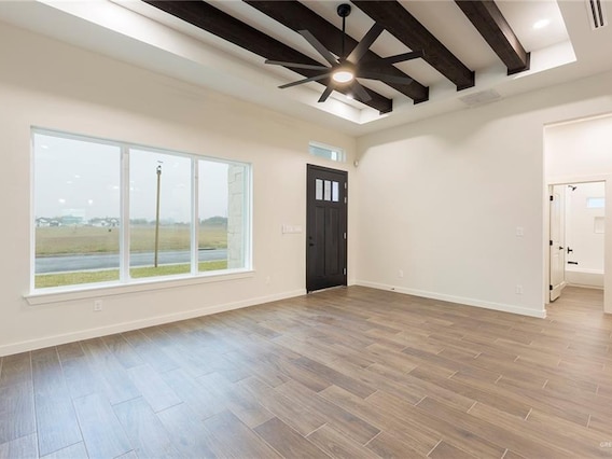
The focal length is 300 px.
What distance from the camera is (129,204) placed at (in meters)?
4.05

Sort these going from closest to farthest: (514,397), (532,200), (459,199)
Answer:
(514,397) → (532,200) → (459,199)

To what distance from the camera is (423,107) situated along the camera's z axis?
5.15 m

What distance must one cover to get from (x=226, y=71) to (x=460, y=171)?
4066 mm

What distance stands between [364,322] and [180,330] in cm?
241

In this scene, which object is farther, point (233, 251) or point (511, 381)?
point (233, 251)

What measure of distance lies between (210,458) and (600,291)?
25.3 ft

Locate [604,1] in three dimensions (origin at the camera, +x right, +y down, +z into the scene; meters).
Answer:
(2.64, -2.01, 2.59)

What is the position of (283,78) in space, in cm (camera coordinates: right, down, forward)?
(-33, -228, 460)

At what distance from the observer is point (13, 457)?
1.82 m

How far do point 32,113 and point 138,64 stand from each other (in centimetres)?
129

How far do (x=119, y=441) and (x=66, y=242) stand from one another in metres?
2.69

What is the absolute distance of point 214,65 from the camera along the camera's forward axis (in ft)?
12.9

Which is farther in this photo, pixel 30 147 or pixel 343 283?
pixel 343 283

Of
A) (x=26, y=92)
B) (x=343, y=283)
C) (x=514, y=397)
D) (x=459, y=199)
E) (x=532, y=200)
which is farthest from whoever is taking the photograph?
(x=343, y=283)

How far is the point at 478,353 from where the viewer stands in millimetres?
3123

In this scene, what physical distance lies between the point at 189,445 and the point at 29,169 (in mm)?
3311

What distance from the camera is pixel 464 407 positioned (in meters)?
2.19

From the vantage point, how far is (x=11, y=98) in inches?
128

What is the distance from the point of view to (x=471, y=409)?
2166 millimetres

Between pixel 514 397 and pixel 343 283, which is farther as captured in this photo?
pixel 343 283

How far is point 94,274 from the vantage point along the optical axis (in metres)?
3.88

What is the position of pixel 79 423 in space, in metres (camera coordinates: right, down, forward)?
(-1.52, 1.30, 2.10)
